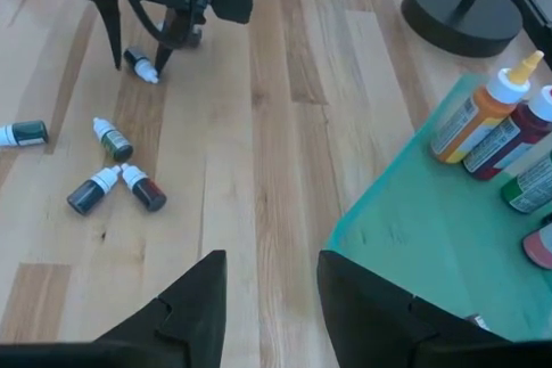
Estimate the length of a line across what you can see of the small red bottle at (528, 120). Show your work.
Physical size ≈ 3.4 cm
Edge pixels: (517, 105), (542, 138)
Apparent size = √((542 − 517)² + (138 − 105)²) = 41 px
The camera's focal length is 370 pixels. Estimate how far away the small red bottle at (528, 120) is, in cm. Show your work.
Depth = focal length × physical size / apparent size = 370 × 3.4 / 41 = 30.7 cm
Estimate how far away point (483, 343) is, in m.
0.056
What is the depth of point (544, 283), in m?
0.317
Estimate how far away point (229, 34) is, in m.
0.437
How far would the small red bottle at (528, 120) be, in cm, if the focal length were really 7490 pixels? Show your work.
Depth = focal length × physical size / apparent size = 7490 × 3.4 / 41 = 621.1 cm
